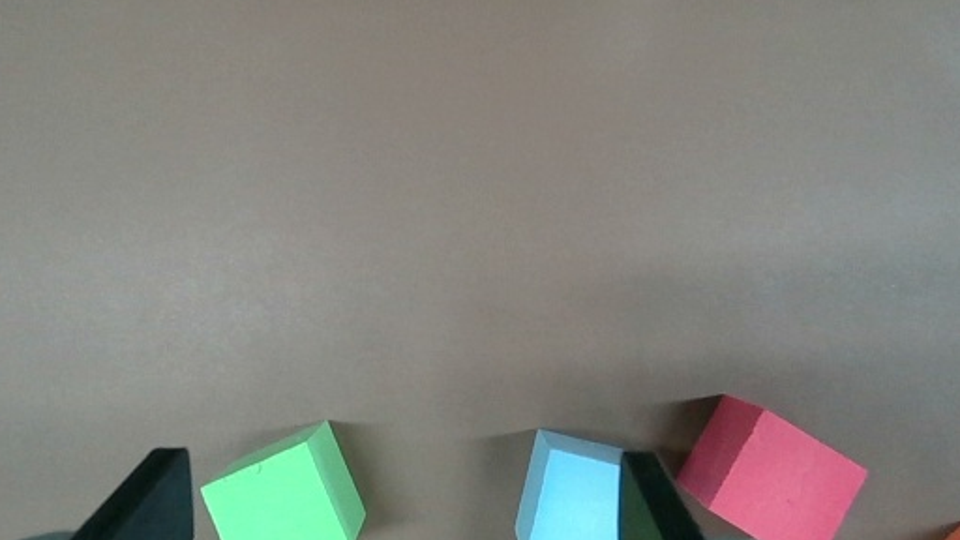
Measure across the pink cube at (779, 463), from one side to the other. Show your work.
True size: about 5.8 cm
Opposite edges: (742, 527), (801, 429)
Size in the image = sqrt((801 - 742)^2 + (527 - 429)^2) = 114 px
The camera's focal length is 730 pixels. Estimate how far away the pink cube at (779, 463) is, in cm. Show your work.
Distance = focal length * true size / size in the image = 730 * 5.8 / 114 = 37.1 cm
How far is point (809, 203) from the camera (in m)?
0.444
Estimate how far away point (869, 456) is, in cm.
42.7
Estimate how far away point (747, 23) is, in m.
0.456
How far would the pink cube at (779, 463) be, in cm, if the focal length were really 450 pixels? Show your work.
Distance = focal length * true size / size in the image = 450 * 5.8 / 114 = 22.9 cm
